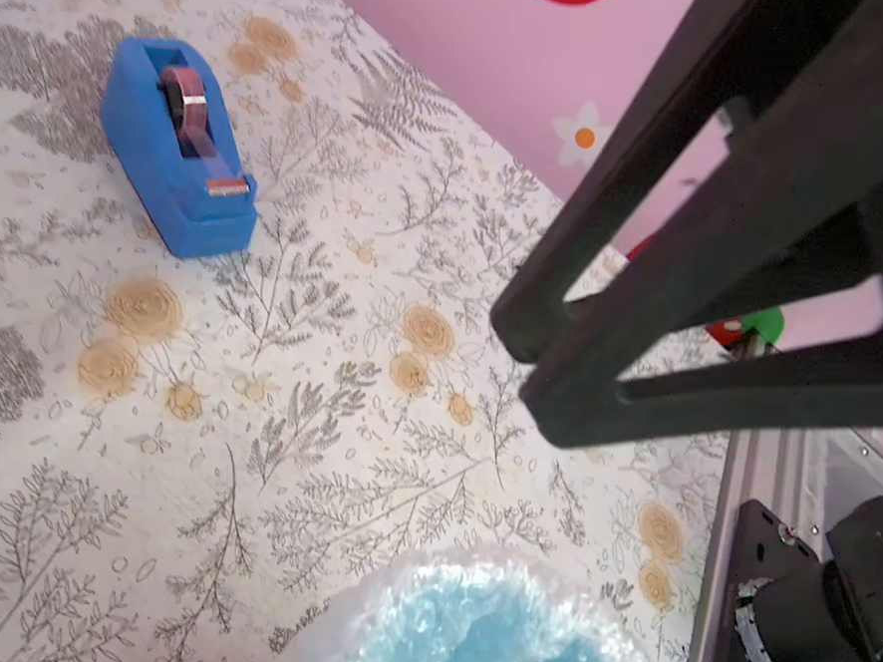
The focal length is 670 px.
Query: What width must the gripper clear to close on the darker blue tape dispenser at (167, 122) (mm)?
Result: 61 millimeters.
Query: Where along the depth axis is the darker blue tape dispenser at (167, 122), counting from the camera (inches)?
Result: 13.8 inches.
